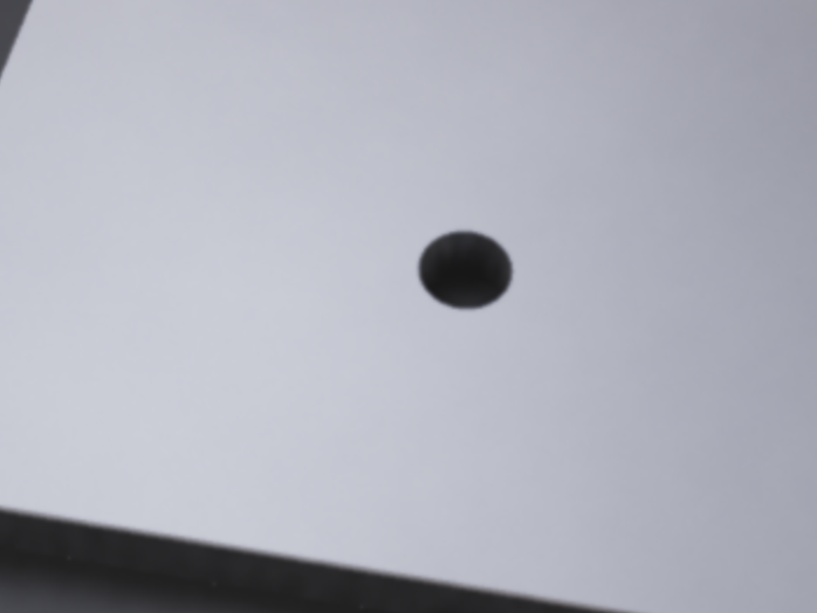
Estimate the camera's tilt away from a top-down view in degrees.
33
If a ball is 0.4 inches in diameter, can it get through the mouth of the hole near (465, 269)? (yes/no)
yes
